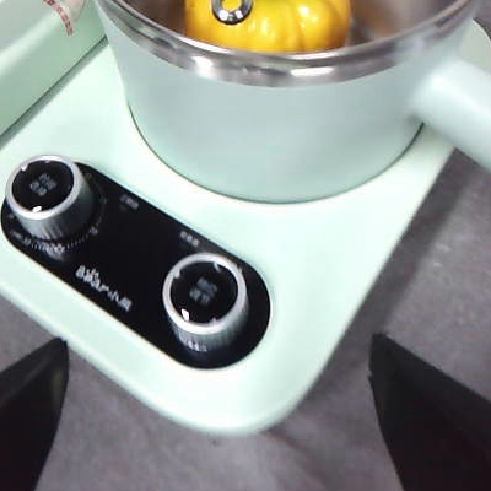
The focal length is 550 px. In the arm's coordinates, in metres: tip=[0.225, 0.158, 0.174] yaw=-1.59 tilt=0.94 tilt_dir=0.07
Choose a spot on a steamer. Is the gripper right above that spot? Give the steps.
Steamer: pixel (269, 131)
Going straight down, the gripper lands at: (253, 469)
Gap right in the image ≈ 0.013 m
Gap up in the image ≈ 0.098 m
Image right, in the arm's axes = (cos(yaw), sin(yaw)) = (cos(-1.59), sin(-1.59)) = (-0.019, -1.000)
Image up, in the arm's axes = (-sin(yaw), cos(yaw)) = (1.000, -0.019)
Move = gap right × image right + gap up × image up = 0.013 × (-0.019, -1.000) + 0.098 × (1.000, -0.019) = (0.098, -0.015) m
New position = tip + move = (0.225, 0.158) + (0.098, -0.015) = (0.323, 0.143) m
Length of the move = √(0.098² + (-0.015)²) = 0.099 m
Lined up (within 0.02 m)? 0.099 ≥ 0.02, so no
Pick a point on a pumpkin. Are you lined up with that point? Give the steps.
Pumpkin: pixel (287, 3)
Going straight down, the gripper lands at: (253, 469)
Gap right in the image ≈ 0.024 m
Gap up in the image ≈ 0.170 m
Image right, in the arm's axes = (cos(yaw), sin(yaw)) = (cos(-1.59), sin(-1.59)) = (-0.019, -1.000)
Image up, in the arm's axes = (-sin(yaw), cos(yaw)) = (1.000, -0.019)
Move = gap right × image right + gap up × image up = 0.024 × (-0.019, -1.000) + 0.170 × (1.000, -0.019) = (0.170, -0.027) m
New position = tip + move = (0.225, 0.158) + (0.170, -0.027) = (0.395, 0.131) m
Length of the move = √(0.170² + (-0.027)²) = 0.172 m
Lined up (within 0.02 m)? 0.172 ≥ 0.02, so no
